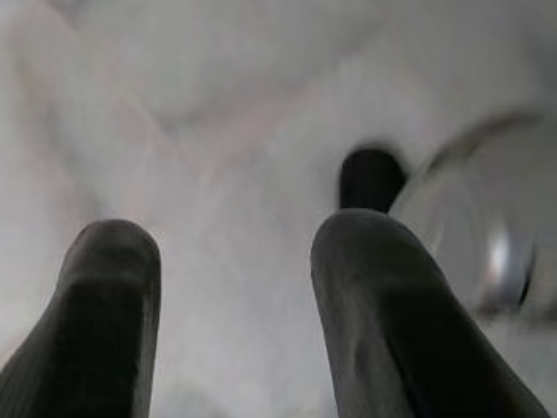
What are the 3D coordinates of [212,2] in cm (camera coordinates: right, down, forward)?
(-6.7, -20.7, 63.7)

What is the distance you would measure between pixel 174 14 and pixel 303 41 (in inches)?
5.21

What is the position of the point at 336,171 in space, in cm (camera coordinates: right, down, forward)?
(5.7, -3.9, 65.8)

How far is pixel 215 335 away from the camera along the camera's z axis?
0.662m

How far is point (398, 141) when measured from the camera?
65.5cm

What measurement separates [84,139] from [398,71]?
322mm

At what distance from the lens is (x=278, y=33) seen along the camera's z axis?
2.108 ft

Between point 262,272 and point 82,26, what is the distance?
0.311 metres

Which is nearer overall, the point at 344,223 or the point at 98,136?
the point at 344,223

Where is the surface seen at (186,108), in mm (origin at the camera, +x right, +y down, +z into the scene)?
(-93, -103, 644)

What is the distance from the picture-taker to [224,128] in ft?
2.126

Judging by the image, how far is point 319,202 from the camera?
65.9cm

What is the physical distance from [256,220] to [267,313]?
0.096 meters

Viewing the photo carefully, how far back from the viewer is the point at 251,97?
0.646 meters

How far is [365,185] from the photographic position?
0.639 meters

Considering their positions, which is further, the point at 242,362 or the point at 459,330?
the point at 242,362

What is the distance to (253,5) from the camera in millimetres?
639

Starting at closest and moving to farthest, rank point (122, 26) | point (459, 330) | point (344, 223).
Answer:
1. point (459, 330)
2. point (344, 223)
3. point (122, 26)

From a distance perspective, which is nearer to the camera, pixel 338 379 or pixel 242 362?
pixel 338 379

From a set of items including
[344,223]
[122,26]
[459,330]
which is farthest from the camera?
[122,26]

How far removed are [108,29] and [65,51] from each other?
4.9 cm

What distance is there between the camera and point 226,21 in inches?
25.15

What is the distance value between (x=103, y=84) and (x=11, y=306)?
0.254 metres
